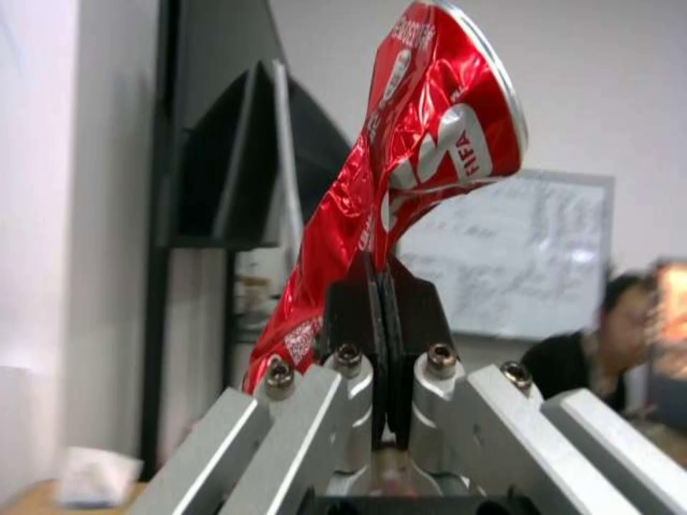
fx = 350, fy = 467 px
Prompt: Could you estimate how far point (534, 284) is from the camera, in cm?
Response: I'd estimate 228.3 cm.

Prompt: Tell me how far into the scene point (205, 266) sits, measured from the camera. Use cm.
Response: I'd estimate 102.7 cm.

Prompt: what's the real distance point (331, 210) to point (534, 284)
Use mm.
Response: Around 2494 mm.

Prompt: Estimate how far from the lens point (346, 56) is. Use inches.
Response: 91.1 in from the camera.

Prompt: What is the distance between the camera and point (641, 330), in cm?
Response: Depth: 114.8 cm.

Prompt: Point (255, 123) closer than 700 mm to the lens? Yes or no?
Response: No.

